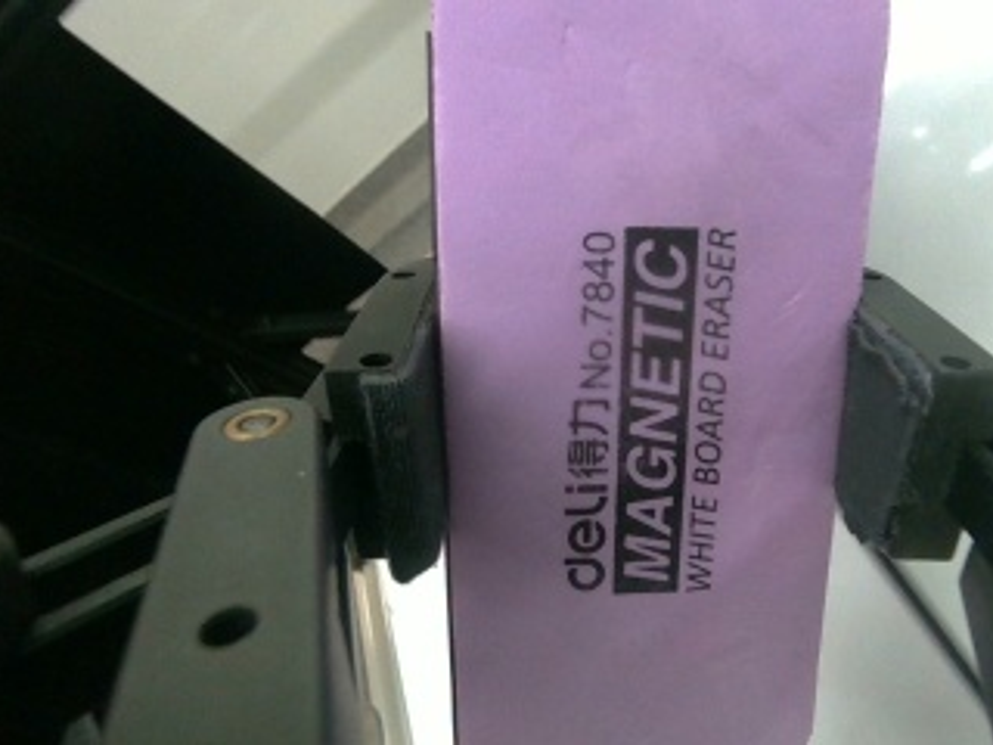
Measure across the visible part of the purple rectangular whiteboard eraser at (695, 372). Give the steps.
Actual span ≈ 5.6 cm
Opposite edges: (445, 372), (842, 372)
Span in the image = 842 − 445 = 397 px
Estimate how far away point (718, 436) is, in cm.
9.6
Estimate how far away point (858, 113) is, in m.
0.088
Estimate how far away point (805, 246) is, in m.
0.091
